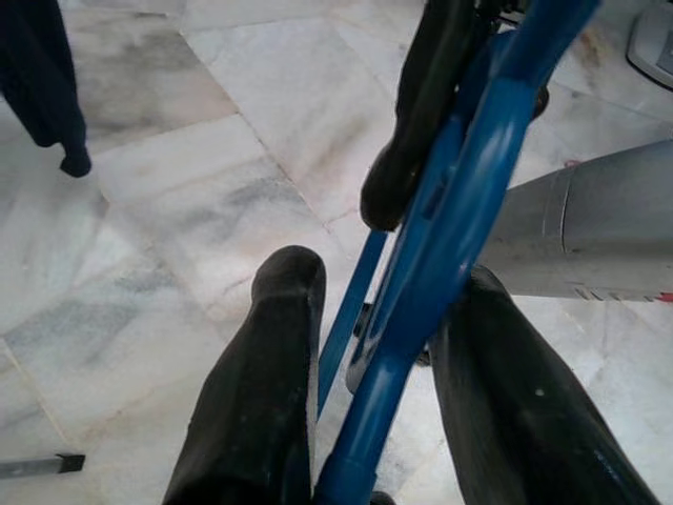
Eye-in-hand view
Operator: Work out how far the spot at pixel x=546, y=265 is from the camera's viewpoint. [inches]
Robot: 11.5
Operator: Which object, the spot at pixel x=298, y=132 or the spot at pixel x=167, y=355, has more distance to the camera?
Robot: spot at pixel x=298, y=132
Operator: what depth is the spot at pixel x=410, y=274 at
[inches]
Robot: 2.8
